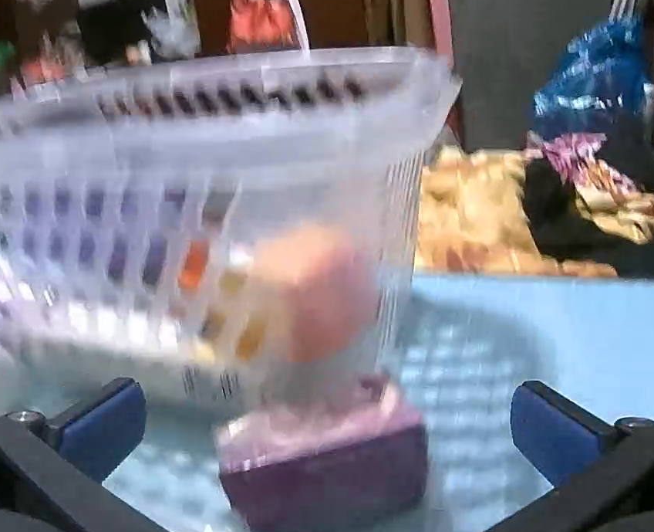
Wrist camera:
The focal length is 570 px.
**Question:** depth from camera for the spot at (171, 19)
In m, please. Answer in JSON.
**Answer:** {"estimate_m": 2.54}

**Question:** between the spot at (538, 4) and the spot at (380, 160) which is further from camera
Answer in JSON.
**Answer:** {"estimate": "spot at (538, 4)"}

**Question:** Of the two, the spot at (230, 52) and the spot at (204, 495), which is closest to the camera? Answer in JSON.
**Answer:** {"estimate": "spot at (204, 495)"}

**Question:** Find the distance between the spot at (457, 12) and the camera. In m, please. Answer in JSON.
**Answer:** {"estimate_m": 2.33}

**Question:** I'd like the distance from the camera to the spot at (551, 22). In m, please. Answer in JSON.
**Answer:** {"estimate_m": 2.24}

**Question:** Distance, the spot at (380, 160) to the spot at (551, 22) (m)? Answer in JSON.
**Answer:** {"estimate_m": 2.52}

